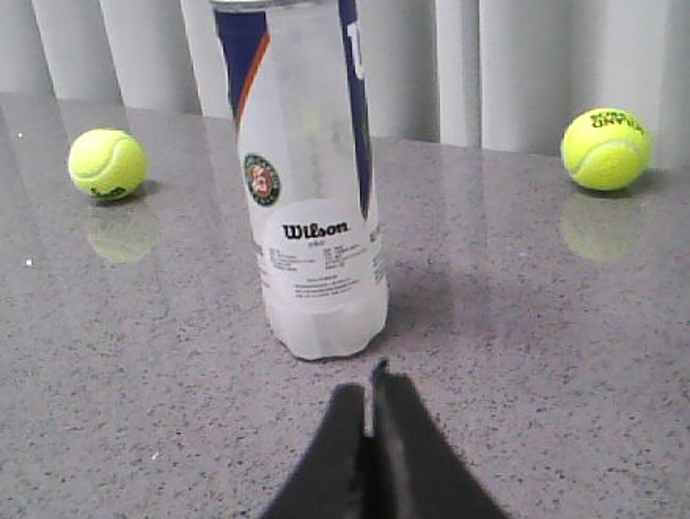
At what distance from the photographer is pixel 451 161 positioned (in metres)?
0.741

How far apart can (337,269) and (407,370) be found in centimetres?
7.2

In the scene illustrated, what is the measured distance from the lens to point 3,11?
1.103 metres

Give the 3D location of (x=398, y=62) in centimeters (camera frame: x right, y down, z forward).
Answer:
(5.5, -20.2, 78.2)

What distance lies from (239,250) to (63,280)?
13.3cm

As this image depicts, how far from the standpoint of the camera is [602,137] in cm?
60.3

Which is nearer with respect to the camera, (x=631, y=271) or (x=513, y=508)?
(x=513, y=508)

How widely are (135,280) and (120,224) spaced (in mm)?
118

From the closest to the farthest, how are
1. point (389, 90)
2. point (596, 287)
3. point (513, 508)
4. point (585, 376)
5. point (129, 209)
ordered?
1. point (513, 508)
2. point (585, 376)
3. point (596, 287)
4. point (129, 209)
5. point (389, 90)

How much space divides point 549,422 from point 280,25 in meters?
0.233

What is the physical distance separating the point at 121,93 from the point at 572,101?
0.614 m

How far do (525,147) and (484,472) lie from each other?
1.453 feet

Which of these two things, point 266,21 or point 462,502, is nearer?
point 462,502

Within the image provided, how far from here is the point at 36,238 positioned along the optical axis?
678 mm

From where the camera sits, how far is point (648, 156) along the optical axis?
0.624 metres

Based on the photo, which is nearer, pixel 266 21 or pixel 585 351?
pixel 266 21

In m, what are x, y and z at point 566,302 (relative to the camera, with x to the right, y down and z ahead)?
(0.140, 0.027, 0.490)

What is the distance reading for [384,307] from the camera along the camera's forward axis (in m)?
0.470

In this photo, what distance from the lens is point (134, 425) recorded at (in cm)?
42.6

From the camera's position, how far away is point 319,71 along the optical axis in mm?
371

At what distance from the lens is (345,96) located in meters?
0.384

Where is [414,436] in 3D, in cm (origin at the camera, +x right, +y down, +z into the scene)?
(0.8, 2.1, 9.4)

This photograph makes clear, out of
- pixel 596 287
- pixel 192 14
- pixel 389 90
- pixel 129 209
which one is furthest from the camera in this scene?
pixel 192 14
